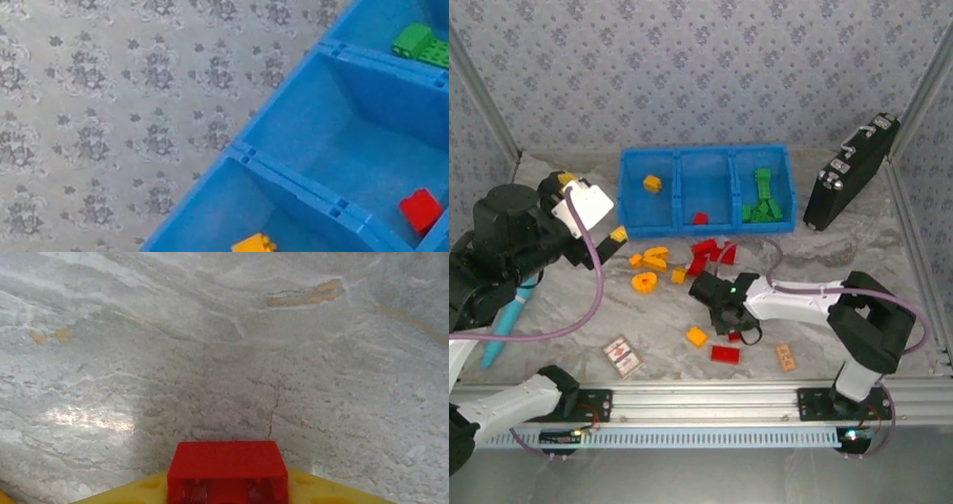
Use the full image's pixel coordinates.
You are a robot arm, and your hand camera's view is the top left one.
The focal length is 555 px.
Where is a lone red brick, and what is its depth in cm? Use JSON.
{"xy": [420, 209], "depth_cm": 52.9}
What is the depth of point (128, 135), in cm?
67.2
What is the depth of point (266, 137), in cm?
61.4
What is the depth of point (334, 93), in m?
0.644
